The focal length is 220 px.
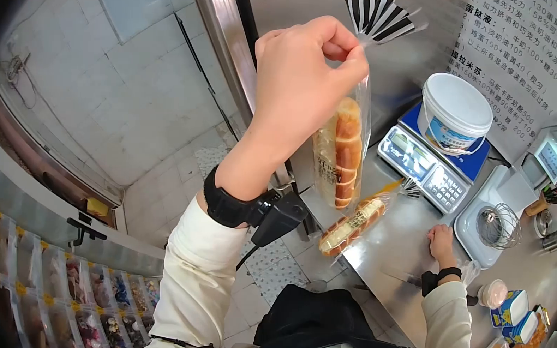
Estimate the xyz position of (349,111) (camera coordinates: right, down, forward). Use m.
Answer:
(0.075, -0.067, 0.217)

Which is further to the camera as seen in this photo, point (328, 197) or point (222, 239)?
point (328, 197)

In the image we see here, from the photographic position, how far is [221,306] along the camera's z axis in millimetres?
218

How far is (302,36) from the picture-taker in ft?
0.413

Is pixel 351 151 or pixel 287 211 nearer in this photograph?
pixel 287 211

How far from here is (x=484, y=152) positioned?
0.488m

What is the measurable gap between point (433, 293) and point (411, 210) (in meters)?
0.289

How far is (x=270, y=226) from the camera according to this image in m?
0.207

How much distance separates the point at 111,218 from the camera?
5.317 ft

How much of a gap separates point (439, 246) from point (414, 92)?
529 millimetres

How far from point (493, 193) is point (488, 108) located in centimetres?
29.6

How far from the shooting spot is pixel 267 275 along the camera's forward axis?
126.9cm

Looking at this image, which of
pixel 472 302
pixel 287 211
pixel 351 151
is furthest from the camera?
pixel 472 302

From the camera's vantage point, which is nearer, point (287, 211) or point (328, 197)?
point (287, 211)

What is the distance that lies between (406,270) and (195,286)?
1.941 ft

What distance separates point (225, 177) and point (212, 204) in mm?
31

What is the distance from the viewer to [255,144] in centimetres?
16.4

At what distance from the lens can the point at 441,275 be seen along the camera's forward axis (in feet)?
1.182

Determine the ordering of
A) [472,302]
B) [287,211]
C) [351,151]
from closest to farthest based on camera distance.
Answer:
[287,211]
[351,151]
[472,302]

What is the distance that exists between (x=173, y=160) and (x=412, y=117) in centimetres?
190.6

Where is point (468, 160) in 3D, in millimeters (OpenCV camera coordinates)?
(585, -44, 482)

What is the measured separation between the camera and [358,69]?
0.148 meters

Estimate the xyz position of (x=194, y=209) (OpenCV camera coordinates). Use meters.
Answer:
(-0.087, 0.036, 0.211)
